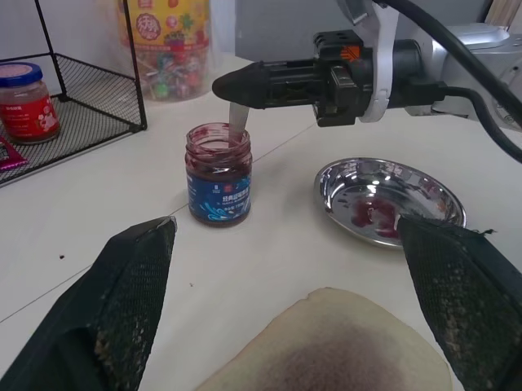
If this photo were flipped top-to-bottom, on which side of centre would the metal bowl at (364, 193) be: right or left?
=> right
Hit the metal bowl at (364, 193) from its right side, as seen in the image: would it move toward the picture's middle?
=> yes
